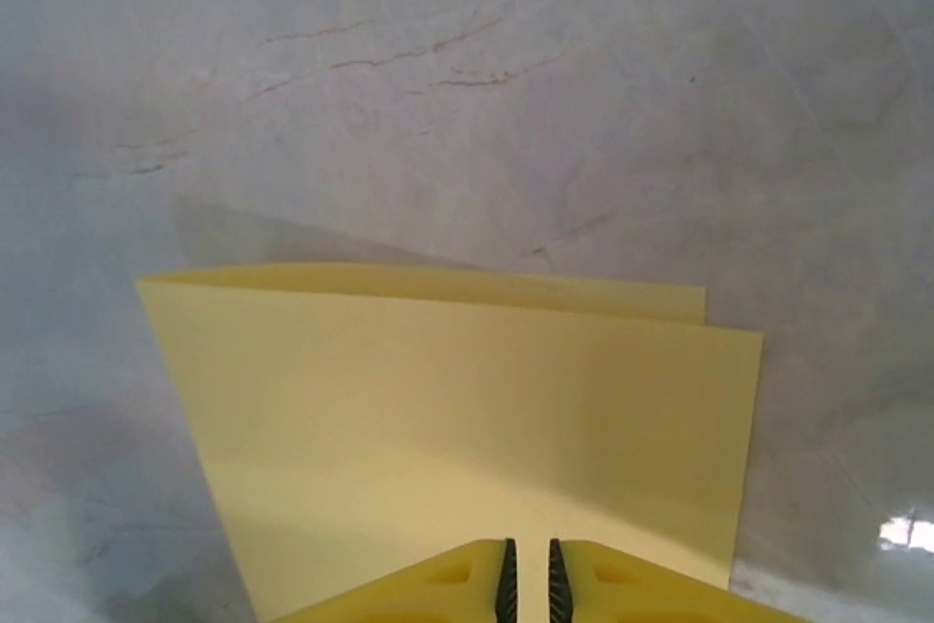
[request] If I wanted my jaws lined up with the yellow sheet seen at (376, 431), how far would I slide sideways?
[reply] Left 3cm.
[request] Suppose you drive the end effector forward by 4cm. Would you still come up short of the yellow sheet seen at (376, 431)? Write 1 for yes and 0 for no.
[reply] 0
